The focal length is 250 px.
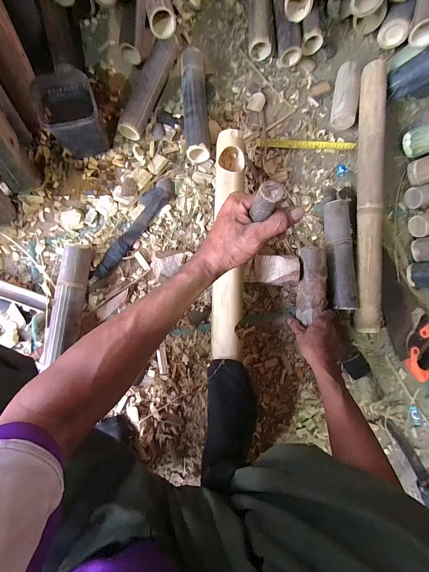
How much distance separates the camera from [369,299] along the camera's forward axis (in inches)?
22.54

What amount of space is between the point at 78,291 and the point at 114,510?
0.384 meters

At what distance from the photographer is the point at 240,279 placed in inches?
20.57

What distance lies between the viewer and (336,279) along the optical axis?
0.585 metres

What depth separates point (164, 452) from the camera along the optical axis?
546 millimetres

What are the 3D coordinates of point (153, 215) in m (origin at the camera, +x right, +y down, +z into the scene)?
(-0.147, -0.168, 0.596)

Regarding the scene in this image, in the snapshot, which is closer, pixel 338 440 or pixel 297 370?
pixel 338 440

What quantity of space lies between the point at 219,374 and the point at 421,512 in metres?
0.336

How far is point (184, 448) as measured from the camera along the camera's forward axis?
55.9cm

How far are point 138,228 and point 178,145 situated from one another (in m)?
0.236

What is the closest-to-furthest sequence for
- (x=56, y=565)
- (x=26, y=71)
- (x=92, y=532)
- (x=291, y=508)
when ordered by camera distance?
1. (x=291, y=508)
2. (x=56, y=565)
3. (x=92, y=532)
4. (x=26, y=71)

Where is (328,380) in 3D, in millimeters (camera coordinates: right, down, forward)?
(204, 170, 447)

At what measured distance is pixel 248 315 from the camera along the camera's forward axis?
1.987ft

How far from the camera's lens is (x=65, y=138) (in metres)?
0.504

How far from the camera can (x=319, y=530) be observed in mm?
179

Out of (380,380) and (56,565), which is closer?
(56,565)

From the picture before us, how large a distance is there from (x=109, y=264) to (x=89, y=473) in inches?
15.12

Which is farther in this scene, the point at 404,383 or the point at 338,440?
the point at 404,383

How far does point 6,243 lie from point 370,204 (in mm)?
841

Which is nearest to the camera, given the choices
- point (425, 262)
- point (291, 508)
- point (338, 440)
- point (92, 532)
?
point (291, 508)

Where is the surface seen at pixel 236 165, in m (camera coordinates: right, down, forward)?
(0.052, -0.276, 0.571)

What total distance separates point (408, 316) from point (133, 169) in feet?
2.527

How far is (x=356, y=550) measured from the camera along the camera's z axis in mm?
155
